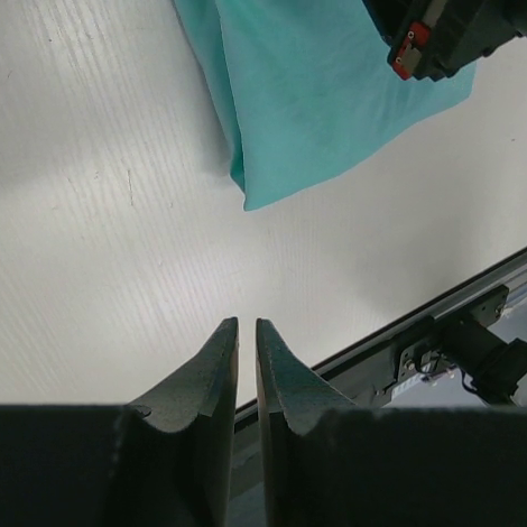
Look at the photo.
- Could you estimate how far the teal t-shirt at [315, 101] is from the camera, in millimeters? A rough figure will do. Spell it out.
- Two hundred fifty millimetres
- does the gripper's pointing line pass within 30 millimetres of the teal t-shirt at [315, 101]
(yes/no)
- No
